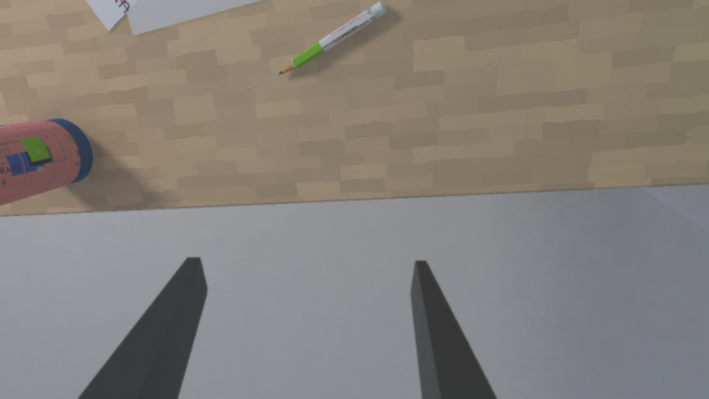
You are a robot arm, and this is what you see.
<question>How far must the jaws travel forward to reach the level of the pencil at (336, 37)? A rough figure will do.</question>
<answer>24 cm forward.</answer>
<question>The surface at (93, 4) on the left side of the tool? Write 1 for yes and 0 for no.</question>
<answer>1</answer>
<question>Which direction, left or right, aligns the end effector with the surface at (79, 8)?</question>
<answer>Left, as far as I can tell.</answer>
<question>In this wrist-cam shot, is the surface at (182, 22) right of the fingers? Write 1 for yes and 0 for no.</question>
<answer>0</answer>
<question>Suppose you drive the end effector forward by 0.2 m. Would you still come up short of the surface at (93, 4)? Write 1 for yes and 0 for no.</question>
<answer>1</answer>
